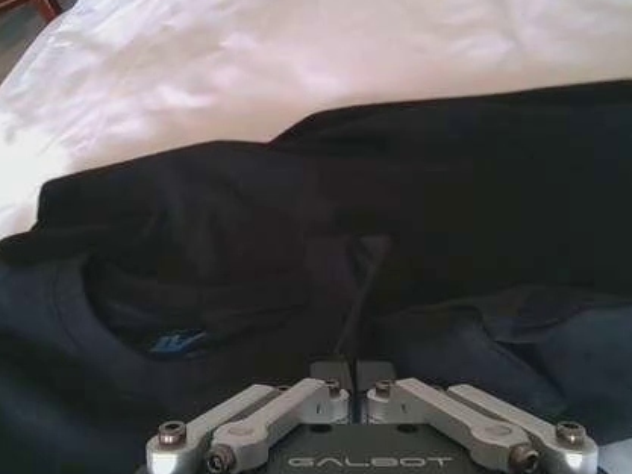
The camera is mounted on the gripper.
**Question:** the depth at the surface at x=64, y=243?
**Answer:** 43.1cm

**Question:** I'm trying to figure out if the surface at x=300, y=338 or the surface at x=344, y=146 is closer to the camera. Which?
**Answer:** The surface at x=300, y=338

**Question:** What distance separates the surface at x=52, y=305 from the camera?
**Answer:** 36.6cm

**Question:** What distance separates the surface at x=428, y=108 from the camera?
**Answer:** 40.8cm

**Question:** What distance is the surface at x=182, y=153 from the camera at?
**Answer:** 45.4cm

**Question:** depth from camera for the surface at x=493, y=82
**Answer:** 41.7cm

